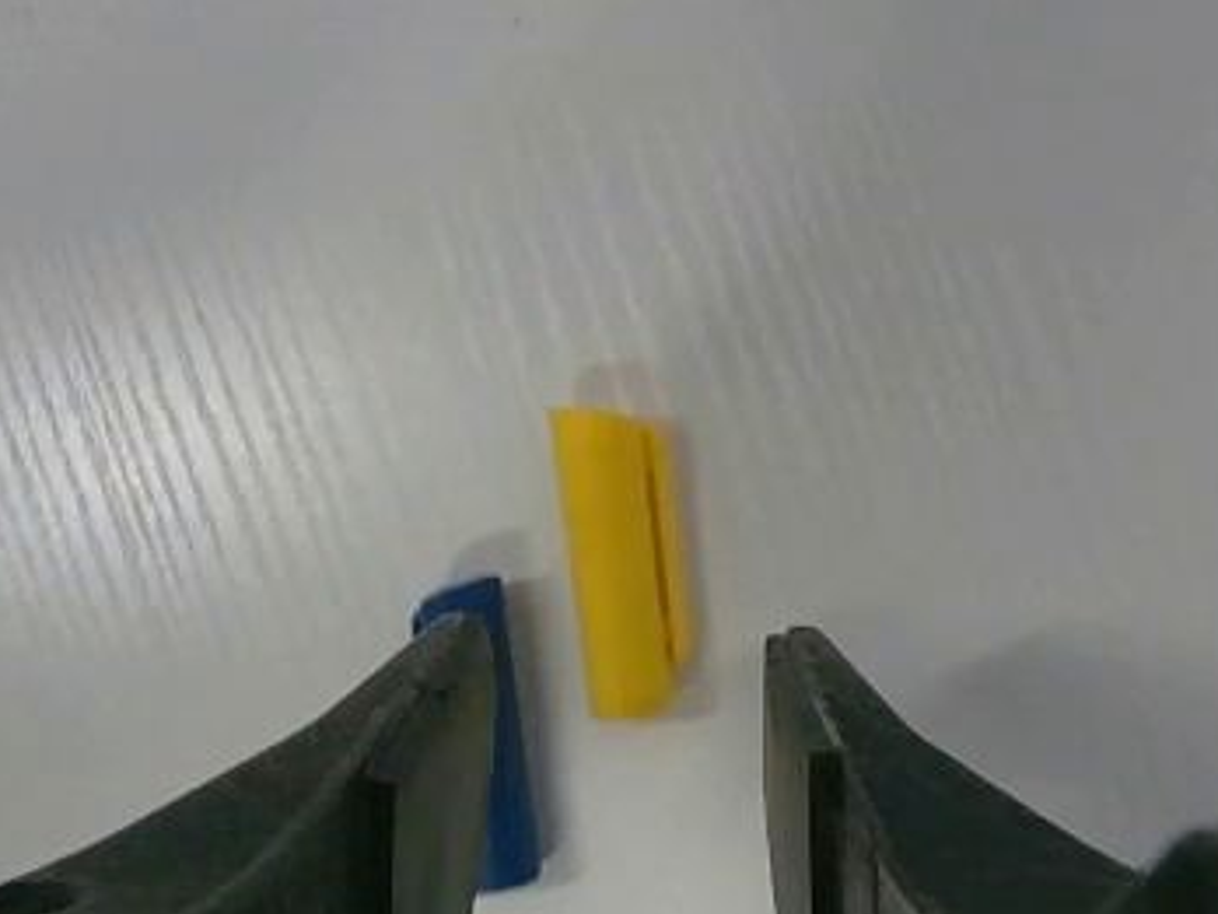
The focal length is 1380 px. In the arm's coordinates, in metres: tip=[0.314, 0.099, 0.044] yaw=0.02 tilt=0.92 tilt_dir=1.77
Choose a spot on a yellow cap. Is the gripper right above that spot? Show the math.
Yellow cap: at (621, 555)
Where the gripper would land: (719, 615)
Error right in the image ≈ -0.012 m
Error up in the image ≈ 0.008 m
Image right, in the arm's axes = (cos(yaw), sin(yaw)) = (cos(0.02), sin(0.02)) = (1.000, 0.020)
Image up, in the arm's axes = (-sin(yaw), cos(yaw)) = (-0.020, 1.000)
Move = error right × image right + error up × image up = -0.012 × (1.000, 0.020) + 0.008 × (-0.020, 1.000) = (-0.012, 0.008) m
Goal = tip + move = (0.314, 0.099) + (-0.012, 0.008) = (0.302, 0.107) m
Distance to move = √((-0.012)² + 0.008²) = 0.014 m
Lined up (within 0.02 m)? 0.014 < 0.02, so yes
